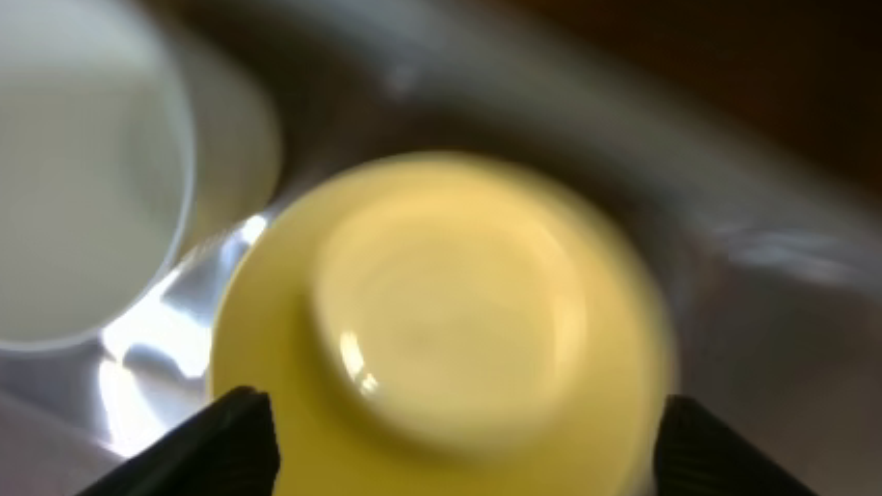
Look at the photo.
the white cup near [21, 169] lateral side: left
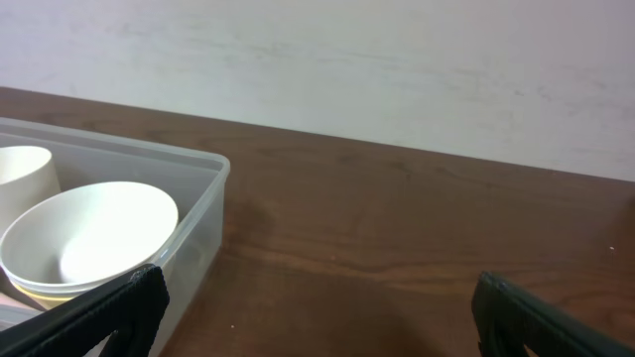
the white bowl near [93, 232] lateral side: left
